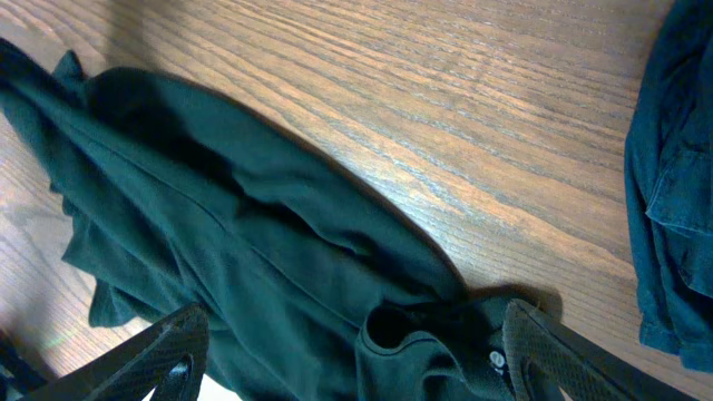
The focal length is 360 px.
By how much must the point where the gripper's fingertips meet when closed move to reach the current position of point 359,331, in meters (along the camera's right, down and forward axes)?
(0.005, 0.063, 0.172)

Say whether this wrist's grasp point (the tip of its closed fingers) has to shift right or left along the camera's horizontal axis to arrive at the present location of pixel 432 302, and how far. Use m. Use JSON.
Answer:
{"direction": "right", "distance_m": 0.056}

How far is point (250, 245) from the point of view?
0.293 metres

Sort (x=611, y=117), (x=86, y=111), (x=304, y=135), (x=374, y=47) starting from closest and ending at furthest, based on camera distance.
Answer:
(x=611, y=117) → (x=374, y=47) → (x=304, y=135) → (x=86, y=111)

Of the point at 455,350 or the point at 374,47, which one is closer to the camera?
the point at 455,350

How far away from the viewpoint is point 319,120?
294 mm

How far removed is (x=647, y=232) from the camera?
0.210 m

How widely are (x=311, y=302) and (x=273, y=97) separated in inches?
6.75

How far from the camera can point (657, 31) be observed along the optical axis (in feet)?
0.705

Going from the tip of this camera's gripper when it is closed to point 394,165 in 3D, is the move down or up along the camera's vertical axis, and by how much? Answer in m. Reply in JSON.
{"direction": "up", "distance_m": 0.060}

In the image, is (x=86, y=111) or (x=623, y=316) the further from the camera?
(x=86, y=111)

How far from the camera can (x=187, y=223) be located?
12.18 inches

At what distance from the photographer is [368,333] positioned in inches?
9.77

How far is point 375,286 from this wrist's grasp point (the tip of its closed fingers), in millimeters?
169

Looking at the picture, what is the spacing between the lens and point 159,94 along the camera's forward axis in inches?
13.06

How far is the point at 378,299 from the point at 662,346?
16.7 centimetres

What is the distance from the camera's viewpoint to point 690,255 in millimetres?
194

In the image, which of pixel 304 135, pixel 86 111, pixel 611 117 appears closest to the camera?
pixel 611 117

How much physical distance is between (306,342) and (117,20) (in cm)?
36.1

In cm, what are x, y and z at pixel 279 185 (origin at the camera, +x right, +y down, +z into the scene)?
(-6.0, -1.1, 29.2)

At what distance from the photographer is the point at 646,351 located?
8.99 inches

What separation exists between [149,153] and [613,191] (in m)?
0.356

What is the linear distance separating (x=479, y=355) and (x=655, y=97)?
0.613 ft

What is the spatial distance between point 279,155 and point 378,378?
18.4 cm

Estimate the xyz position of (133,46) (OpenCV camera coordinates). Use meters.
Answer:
(-0.217, -0.151, 0.354)

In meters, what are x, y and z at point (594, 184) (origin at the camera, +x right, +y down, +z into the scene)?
(0.156, -0.009, 0.232)

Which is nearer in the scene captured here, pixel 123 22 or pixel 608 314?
pixel 608 314
